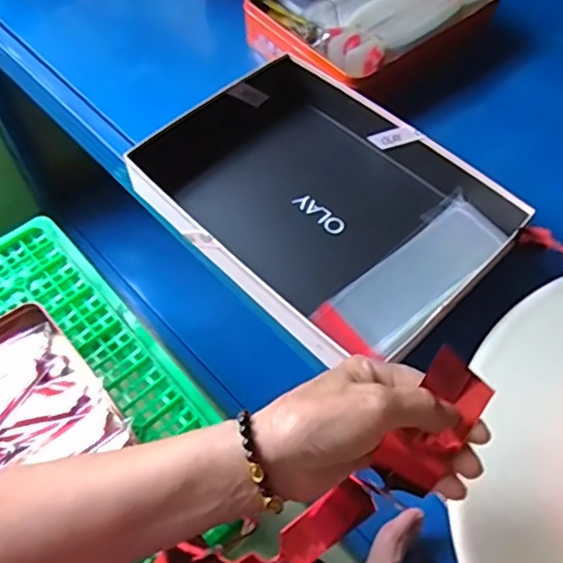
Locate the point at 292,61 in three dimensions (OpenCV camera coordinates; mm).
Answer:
(12, -232, 625)

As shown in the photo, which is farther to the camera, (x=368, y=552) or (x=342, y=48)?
(x=368, y=552)

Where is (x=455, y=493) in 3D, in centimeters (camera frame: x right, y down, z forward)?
(9.6, 11.7, 33.4)

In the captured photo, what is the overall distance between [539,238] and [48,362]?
0.56 meters

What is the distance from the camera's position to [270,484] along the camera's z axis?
0.30 m

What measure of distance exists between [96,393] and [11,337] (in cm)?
16.5

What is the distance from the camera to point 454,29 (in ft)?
2.12

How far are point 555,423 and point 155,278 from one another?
2.910ft

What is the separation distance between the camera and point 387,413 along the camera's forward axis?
30.2 cm

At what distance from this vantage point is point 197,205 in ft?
1.87

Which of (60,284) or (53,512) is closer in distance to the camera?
(53,512)

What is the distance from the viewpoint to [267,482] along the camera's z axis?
0.30 metres

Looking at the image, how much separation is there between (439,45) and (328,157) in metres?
0.18

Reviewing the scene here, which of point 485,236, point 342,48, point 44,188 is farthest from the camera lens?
point 44,188

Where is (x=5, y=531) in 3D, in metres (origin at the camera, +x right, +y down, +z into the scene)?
(-0.136, 0.123, 0.297)

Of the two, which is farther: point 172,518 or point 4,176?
point 4,176

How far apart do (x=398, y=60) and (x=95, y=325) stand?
19.56 inches

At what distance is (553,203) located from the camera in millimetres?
599

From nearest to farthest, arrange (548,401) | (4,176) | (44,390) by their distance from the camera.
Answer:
(548,401)
(44,390)
(4,176)

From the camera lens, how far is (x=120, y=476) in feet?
0.99

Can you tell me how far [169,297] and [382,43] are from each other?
2.401ft

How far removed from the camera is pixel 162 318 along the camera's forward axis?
121.9 cm

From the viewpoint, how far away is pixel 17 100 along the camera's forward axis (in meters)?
1.03
